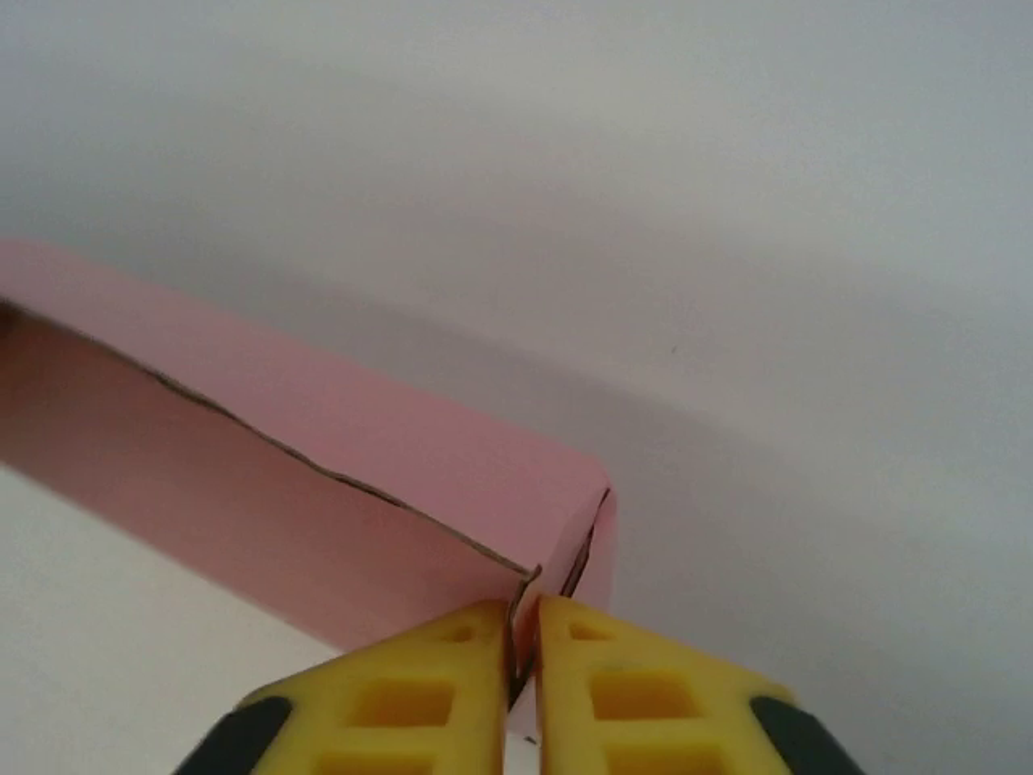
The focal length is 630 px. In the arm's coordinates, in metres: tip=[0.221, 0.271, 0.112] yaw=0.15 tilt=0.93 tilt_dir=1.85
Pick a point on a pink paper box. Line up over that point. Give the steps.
Pink paper box: pixel (126, 412)
Going straight down, the gripper lands at: (585, 662)
Offset right in the picture ~ -0.070 m
Offset up in the picture ~ 0.036 m
Picture right, in the arm's axes = (cos(yaw), sin(yaw)) = (cos(0.15), sin(0.15)) = (0.989, 0.149)
Picture up, in the arm's axes = (-sin(yaw), cos(yaw)) = (-0.149, 0.989)
Move = offset right * picture right + offset up * picture up = -0.070 * (0.989, 0.149) + 0.036 * (-0.149, 0.989) = (-0.075, 0.025) m
New position = tip + move = (0.221, 0.271) + (-0.075, 0.025) = (0.146, 0.296) m
Length of the move = sqrt((-0.075)**2 + 0.025**2) = 0.079 m
Lined up before the move (within 0.02 m)? 0.079 >= 0.02, so no
